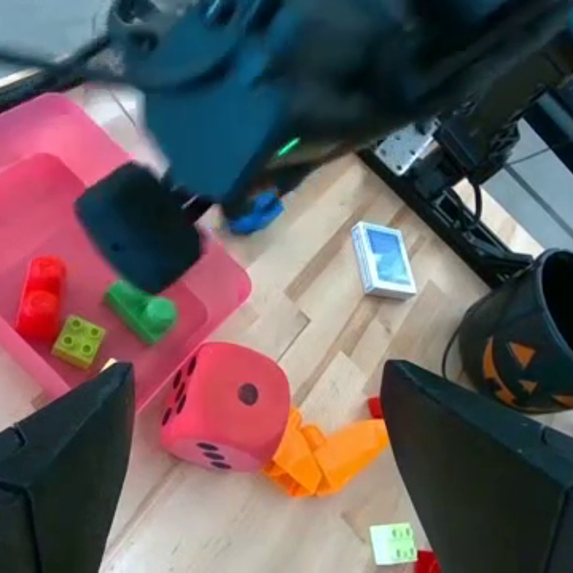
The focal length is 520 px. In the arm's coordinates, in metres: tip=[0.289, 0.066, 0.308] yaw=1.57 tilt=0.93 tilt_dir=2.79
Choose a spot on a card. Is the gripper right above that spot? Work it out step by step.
Card: pixel (393, 546)
Where the gripper would land: (46, 517)
Error right in the image: about 0.301 m
Error up in the image: about -0.016 m
Image right, in the arm's axes = (cos(yaw), sin(yaw)) = (cos(1.57), sin(1.57)) = (0.001, 1.000)
Image up, in the arm's axes = (-sin(yaw), cos(yaw)) = (-1.000, 0.001)
Move = error right * image right + error up * image up = 0.301 * (0.001, 1.000) + (-0.016) * (-1.000, 0.001) = (0.016, 0.301) m
New position = tip + move = (0.289, 0.066) + (0.016, 0.301) = (0.305, 0.367) m
Length of the move = sqrt(0.016^2 + 0.301^2) = 0.301 m
Lined up (within 0.02 m)? 0.301 >= 0.02, so no
